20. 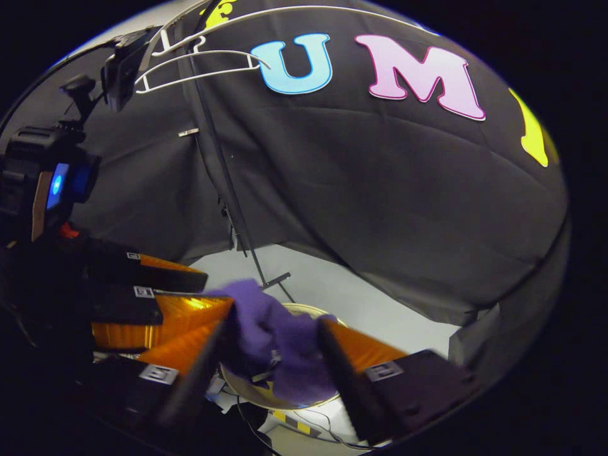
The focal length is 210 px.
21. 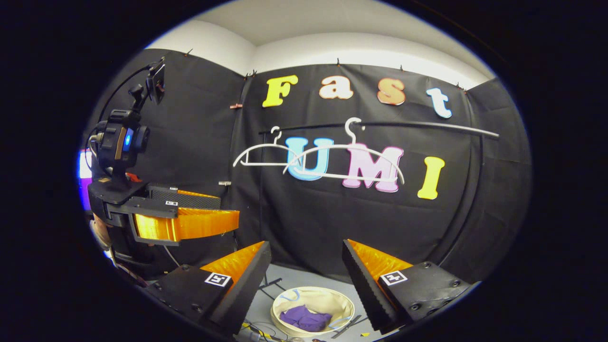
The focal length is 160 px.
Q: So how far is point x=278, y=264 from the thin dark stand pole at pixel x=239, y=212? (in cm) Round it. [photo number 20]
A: 56 centimetres
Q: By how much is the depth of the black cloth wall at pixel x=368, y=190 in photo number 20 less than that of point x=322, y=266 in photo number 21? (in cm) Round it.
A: 33 centimetres
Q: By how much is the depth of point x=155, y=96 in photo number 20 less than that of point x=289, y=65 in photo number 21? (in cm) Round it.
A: 43 centimetres
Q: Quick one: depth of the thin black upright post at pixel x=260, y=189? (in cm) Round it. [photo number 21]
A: 109 centimetres
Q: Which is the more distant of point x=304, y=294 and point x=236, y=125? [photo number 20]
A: point x=304, y=294
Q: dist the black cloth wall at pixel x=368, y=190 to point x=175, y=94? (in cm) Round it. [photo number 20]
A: 104 centimetres
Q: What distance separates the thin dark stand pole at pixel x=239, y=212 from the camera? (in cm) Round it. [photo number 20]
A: 72 centimetres
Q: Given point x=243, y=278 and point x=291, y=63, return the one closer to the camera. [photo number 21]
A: point x=243, y=278
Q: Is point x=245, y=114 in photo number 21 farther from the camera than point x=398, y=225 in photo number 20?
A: yep
